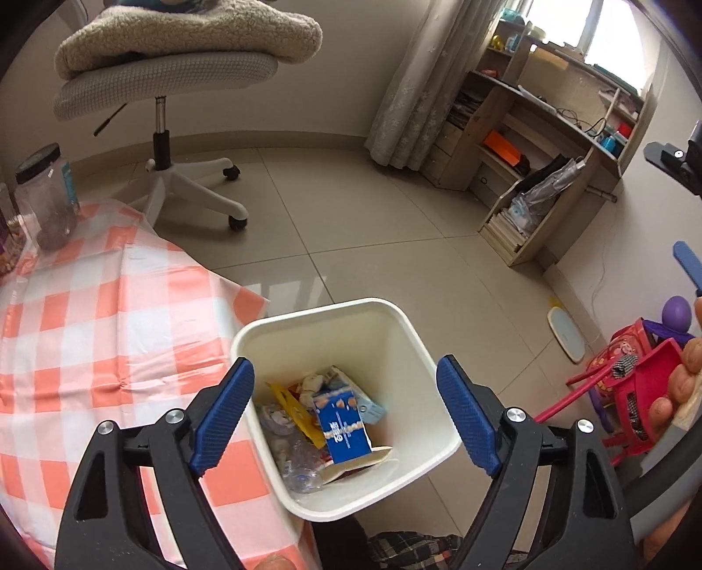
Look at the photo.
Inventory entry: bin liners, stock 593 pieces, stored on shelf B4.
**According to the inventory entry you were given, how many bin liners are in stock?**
There are 593 pieces of bin liners in stock.

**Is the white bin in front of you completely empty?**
No, it isn't

**How far into the scene is the crushed plastic bottle located at (300,465), counting from the camera (cm)? Reply in plain English.**
It's roughly 32.1 centimeters from the lens.

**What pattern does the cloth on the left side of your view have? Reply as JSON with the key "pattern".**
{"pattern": "checkered"}

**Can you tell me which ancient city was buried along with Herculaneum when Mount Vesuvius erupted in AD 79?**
Pompeii

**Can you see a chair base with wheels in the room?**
Yes, there is a chair with a wheeled base near the back wall.

